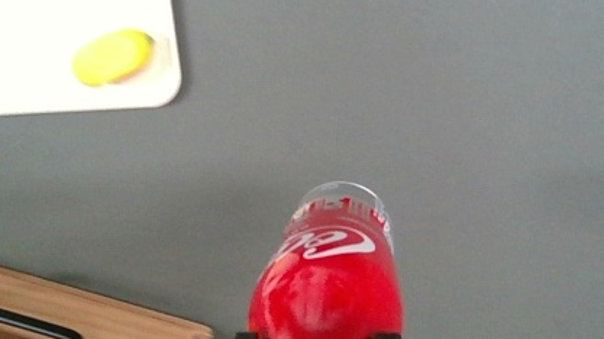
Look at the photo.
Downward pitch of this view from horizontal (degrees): 73 degrees
